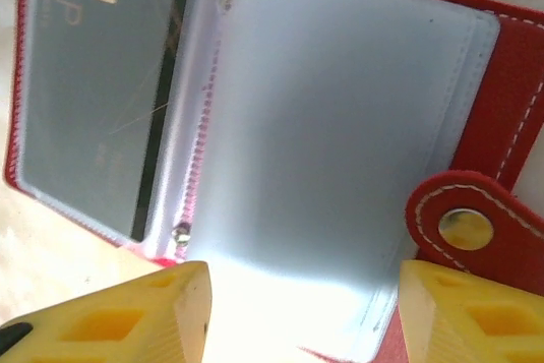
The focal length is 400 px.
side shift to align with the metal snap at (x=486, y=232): right: 3.6 cm
